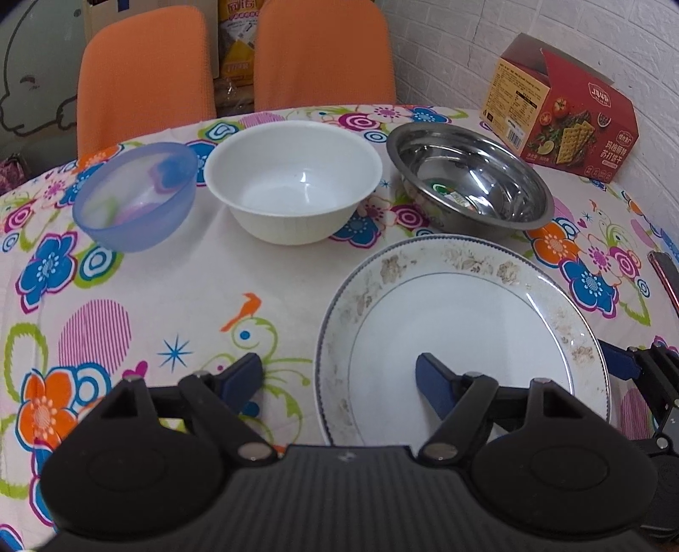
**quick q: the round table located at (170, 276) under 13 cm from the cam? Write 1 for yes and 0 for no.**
0

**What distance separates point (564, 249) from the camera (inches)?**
10.0 in

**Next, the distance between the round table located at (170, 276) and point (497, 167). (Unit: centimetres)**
28.1 cm

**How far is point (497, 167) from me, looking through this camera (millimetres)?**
253 mm

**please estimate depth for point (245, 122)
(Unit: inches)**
12.4 in

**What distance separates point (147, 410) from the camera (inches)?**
2.7 in

